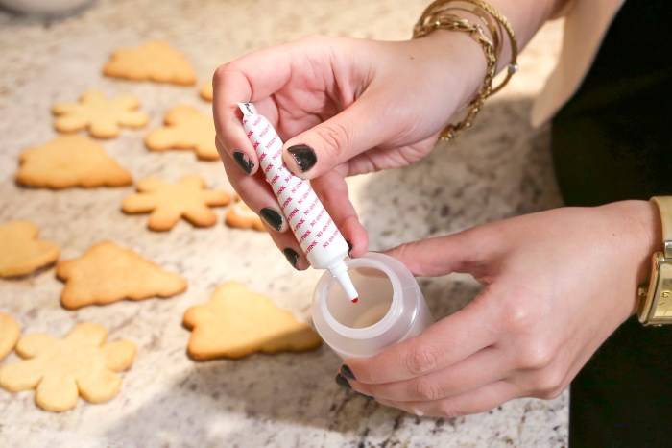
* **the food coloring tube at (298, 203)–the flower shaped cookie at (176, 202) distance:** 7 inches
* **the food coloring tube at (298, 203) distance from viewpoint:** 17 inches
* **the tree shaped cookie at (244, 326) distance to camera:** 21 inches
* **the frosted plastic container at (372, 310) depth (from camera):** 18 inches
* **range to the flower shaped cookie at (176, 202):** 24 inches
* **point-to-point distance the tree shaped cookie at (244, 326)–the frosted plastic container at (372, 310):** 4 inches
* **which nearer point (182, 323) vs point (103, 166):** Point (182, 323)
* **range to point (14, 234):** 23 inches
